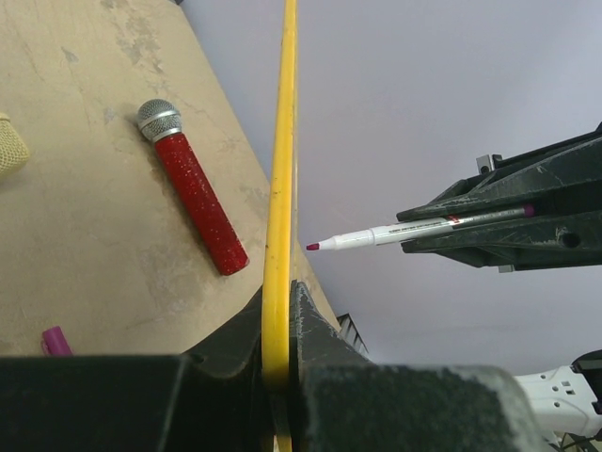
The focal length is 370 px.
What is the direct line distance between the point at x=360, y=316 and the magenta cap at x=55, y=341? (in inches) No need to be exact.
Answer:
approximately 24 in
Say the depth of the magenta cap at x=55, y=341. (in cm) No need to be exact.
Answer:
approximately 26 cm
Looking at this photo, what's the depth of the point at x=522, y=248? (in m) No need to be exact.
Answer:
approximately 0.21 m
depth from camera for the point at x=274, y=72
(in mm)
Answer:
approximately 705 mm
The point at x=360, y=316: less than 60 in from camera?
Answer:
yes
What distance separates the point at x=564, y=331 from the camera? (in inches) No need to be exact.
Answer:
approximately 26 in
